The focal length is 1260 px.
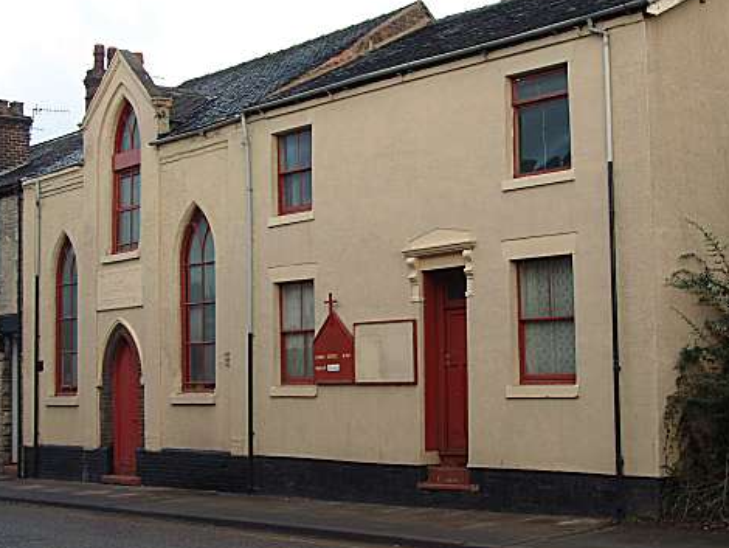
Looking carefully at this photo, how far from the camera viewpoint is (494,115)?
17.6m

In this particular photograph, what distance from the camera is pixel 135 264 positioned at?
80.9 feet

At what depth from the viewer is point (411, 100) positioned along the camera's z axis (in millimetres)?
18866

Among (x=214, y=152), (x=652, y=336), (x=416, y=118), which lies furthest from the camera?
(x=214, y=152)

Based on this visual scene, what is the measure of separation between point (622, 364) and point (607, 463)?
1.27 meters

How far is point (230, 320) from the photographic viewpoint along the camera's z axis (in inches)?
872

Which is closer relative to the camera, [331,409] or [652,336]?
[652,336]

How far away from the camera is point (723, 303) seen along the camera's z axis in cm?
1609

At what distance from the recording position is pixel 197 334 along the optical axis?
23.4m

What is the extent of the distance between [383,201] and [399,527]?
5345mm

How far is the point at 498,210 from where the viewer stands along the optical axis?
17450 millimetres

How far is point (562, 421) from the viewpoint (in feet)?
54.0

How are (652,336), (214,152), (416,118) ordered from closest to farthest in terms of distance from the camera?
(652,336), (416,118), (214,152)

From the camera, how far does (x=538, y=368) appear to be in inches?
672

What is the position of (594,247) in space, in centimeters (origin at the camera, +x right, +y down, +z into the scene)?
(297, -34, 1624)

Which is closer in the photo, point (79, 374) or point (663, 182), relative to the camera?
point (663, 182)

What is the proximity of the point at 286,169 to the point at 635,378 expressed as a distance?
26.0 feet

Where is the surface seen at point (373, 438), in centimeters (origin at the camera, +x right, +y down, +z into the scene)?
(13, 250, 1919)

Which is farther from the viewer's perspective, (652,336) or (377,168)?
(377,168)

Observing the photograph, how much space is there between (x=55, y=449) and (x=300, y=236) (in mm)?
9103

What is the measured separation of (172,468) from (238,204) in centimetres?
510

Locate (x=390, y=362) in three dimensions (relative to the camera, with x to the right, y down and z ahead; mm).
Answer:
(384, 1325, 18933)

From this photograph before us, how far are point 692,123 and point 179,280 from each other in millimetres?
10789
